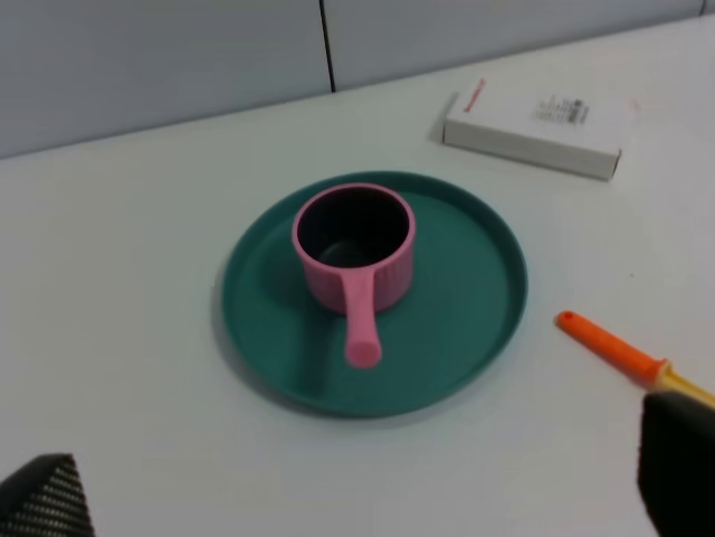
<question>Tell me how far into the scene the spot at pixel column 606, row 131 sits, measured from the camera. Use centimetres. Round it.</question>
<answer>58</answer>
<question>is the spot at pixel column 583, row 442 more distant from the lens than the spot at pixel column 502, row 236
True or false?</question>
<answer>false</answer>
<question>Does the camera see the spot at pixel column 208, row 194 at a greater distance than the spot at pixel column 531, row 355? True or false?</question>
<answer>true</answer>
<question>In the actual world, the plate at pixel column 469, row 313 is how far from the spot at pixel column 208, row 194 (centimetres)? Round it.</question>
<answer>26</answer>
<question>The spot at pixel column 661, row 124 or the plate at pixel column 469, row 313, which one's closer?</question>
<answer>plate at pixel column 469, row 313</answer>
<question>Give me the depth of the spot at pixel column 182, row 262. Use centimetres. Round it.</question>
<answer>56</answer>
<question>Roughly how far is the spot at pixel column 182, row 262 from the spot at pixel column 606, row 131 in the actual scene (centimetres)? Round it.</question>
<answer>37</answer>
